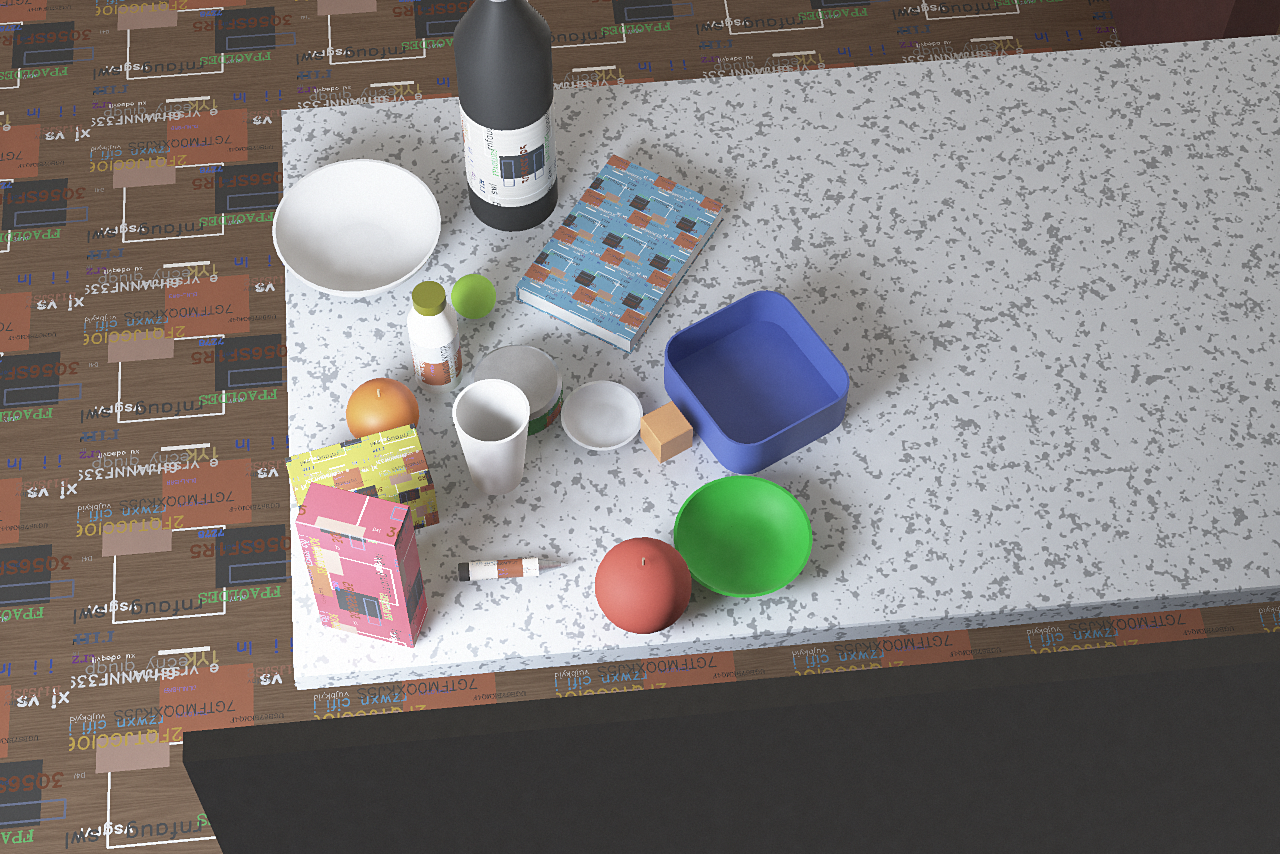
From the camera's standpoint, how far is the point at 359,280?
2101mm

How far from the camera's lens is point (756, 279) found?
83.06 inches

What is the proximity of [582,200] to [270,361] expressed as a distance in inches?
38.72

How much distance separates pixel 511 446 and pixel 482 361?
0.141 meters

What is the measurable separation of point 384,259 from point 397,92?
1184mm

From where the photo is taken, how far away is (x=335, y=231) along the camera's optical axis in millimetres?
2132

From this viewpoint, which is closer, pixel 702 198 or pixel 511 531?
pixel 511 531

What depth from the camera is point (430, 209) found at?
211.1cm

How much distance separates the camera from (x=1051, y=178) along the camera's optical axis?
85.67 inches

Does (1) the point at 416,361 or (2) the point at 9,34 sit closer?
(1) the point at 416,361

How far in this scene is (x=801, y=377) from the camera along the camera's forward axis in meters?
2.047

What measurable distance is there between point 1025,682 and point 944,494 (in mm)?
637

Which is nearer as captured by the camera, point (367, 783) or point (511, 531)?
point (367, 783)

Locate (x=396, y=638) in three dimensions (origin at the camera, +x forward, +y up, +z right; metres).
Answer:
(1.893, -0.183, -0.211)

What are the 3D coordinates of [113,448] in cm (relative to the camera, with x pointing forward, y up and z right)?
(292.0, -2.9, -70.4)

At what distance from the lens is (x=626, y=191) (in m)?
2.136

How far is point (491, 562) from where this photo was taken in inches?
75.94
